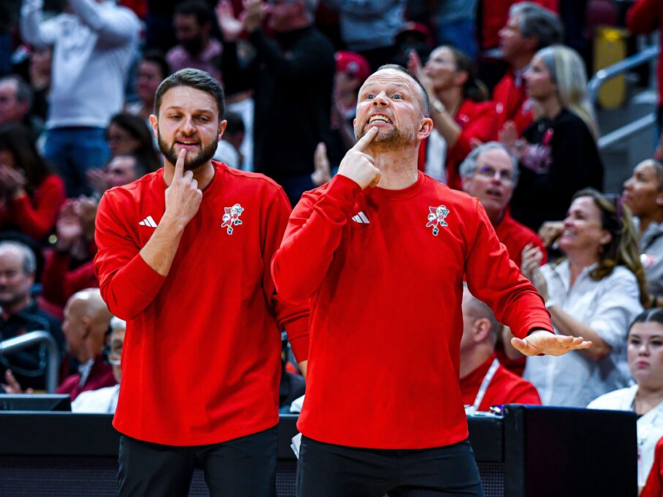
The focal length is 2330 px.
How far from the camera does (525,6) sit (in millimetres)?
16524

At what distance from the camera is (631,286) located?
1187 cm

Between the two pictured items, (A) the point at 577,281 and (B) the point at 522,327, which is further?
(A) the point at 577,281

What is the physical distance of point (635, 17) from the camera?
16738mm

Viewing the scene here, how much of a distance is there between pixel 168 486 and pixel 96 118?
11.7 m

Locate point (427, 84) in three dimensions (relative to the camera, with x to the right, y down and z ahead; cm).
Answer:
(58, -99, 1404)

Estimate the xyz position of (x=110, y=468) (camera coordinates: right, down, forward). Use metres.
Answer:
(-0.81, 0.80, 8.51)

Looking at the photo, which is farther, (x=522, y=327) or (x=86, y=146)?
(x=86, y=146)

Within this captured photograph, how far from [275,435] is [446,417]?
2.95 ft

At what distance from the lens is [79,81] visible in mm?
18793

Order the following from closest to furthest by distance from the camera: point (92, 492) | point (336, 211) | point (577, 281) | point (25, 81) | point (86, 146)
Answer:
point (336, 211) → point (92, 492) → point (577, 281) → point (86, 146) → point (25, 81)

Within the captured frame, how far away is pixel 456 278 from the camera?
6900mm

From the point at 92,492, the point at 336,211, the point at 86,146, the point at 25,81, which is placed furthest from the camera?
the point at 25,81

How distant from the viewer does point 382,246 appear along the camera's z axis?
6757 mm

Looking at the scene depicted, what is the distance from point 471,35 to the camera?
20.1 meters

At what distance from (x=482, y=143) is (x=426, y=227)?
7.91 metres

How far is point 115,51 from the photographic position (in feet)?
62.8

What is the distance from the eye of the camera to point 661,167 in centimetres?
1326

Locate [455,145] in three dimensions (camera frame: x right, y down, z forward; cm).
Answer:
(76, -63, 1429)

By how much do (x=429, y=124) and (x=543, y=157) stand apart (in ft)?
23.0

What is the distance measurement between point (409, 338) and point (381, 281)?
0.61ft

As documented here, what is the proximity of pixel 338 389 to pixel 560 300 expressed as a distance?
228 inches

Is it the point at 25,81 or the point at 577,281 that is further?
the point at 25,81
